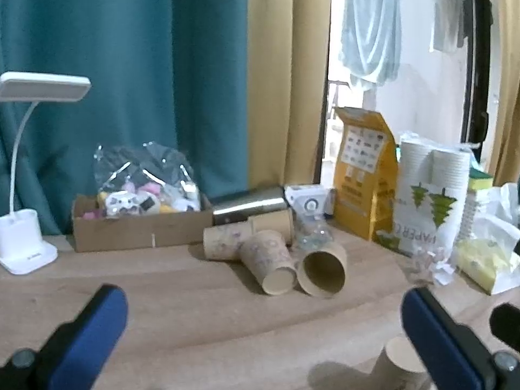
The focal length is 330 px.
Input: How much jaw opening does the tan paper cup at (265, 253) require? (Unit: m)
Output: 0.06 meters
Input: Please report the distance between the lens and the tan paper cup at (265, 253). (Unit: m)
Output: 0.47 meters
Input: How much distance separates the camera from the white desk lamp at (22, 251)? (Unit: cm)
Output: 44 centimeters
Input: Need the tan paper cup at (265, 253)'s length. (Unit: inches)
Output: 4 inches
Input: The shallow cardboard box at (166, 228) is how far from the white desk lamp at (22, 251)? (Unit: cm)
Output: 27 centimeters
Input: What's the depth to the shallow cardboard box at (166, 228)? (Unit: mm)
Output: 568 millimeters
